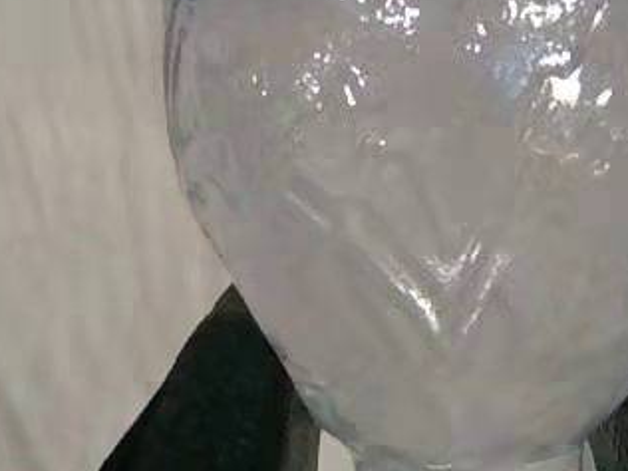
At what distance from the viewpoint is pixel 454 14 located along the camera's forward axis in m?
0.070

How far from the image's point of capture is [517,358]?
0.068m

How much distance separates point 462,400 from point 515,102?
26mm

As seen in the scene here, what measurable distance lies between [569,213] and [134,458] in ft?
0.140

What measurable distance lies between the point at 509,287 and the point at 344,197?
0.64 inches

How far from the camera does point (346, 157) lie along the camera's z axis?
7.0 centimetres

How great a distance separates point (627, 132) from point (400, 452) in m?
0.035

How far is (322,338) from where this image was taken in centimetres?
7.1

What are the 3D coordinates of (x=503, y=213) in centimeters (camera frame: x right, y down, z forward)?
(1.7, -0.2, 6.8)

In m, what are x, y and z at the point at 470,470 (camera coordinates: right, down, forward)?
(0.014, 0.021, 0.069)

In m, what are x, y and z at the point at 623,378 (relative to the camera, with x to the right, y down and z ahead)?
(0.028, 0.013, 0.069)

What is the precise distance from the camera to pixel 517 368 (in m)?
0.068

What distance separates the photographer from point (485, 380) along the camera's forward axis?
68 mm

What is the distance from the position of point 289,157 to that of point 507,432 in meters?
0.031

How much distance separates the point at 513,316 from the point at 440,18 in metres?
0.027

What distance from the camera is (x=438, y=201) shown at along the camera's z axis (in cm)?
6.9

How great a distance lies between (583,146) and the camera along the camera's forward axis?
0.069m

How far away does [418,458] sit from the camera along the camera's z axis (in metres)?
0.070
